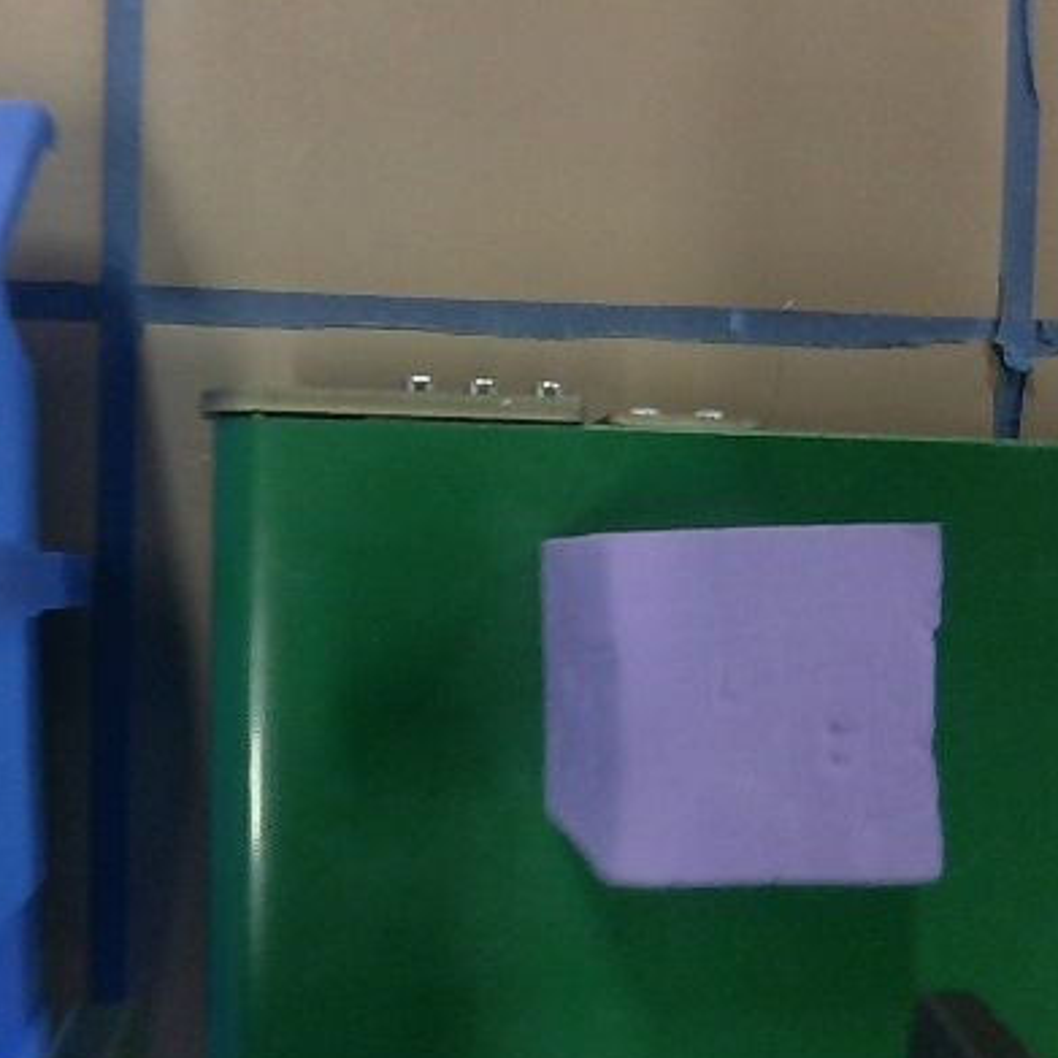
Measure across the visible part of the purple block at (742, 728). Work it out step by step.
Actual size ≈ 6.5 cm
Opposite edges: (742, 528), (742, 886)
Size in the image = 886 − 528 = 358 px
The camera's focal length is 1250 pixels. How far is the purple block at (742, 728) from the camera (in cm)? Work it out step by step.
Distance from the camera = focal length × actual size ÷ size in the image = 1250 × 6.5 ÷ 358 = 22.7 cm
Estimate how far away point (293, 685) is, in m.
0.263
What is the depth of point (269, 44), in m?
0.330
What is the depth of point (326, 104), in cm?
33.1
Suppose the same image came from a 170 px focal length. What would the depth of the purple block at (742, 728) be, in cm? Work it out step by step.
Distance from the camera = focal length × actual size ÷ size in the image = 170 × 6.5 ÷ 358 = 3.1 cm
